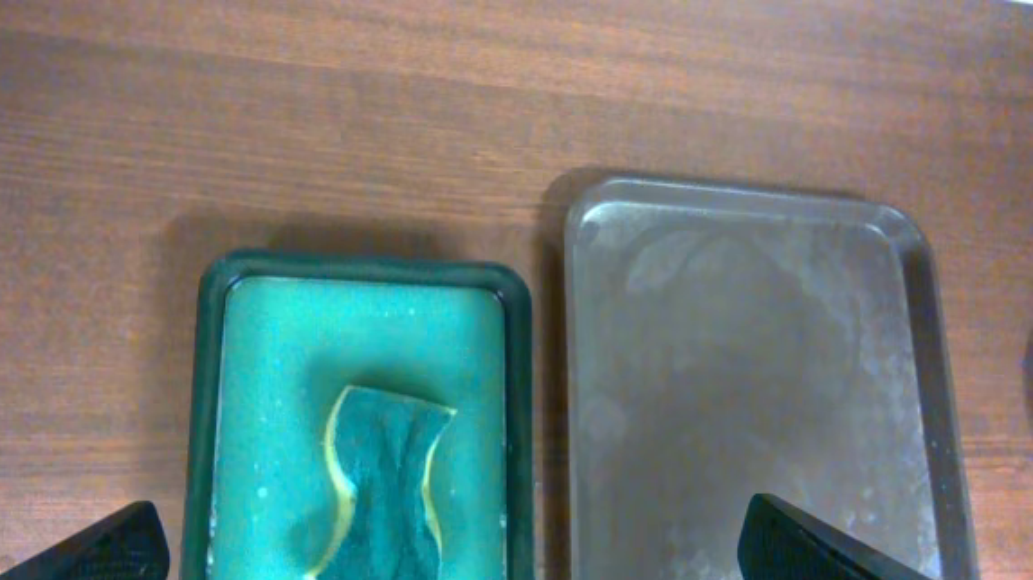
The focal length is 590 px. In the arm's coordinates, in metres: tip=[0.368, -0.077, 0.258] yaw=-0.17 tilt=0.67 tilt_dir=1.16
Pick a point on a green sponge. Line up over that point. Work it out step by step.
Green sponge: at (377, 568)
Where the gripper would land: (373, 467)
Error right in the image ≈ 0.005 m
Error up in the image ≈ -0.054 m
Image right, in the arm's axes = (cos(yaw), sin(yaw)) = (cos(-0.17), sin(-0.17)) = (0.986, -0.169)
Image up, in the arm's axes = (-sin(yaw), cos(yaw)) = (0.169, 0.986)
Move = error right × image right + error up × image up = 0.005 × (0.986, -0.169) + (-0.054) × (0.169, 0.986) = (-0.004, -0.054) m
Target = tip + move = (0.368, -0.077) + (-0.004, -0.054) = (0.364, -0.131) m
Distance to move = √((-0.004)² + (-0.054)²) = 0.054 m
Lined up to begin with (within 0.02 m)? 0.054 ≥ 0.02, so no
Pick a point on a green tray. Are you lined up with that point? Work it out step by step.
Green tray: at (246, 263)
Where the gripper would land: (373, 467)
Error right in the image ≈ -0.077 m
Error up in the image ≈ 0.115 m
Image right, in the arm's axes = (cos(yaw), sin(yaw)) = (cos(-0.17), sin(-0.17)) = (0.986, -0.169)
Image up, in the arm's axes = (-sin(yaw), cos(yaw)) = (0.169, 0.986)
Move = error right × image right + error up × image up = -0.077 × (0.986, -0.169) + 0.115 × (0.169, 0.986) = (-0.056, 0.126) m
Target = tip + move = (0.368, -0.077) + (-0.056, 0.126) = (0.312, 0.049) m
Distance to move = √((-0.056)² + 0.126²) = 0.138 m
Lined up (within 0.02 m)? 0.138 ≥ 0.02, so no
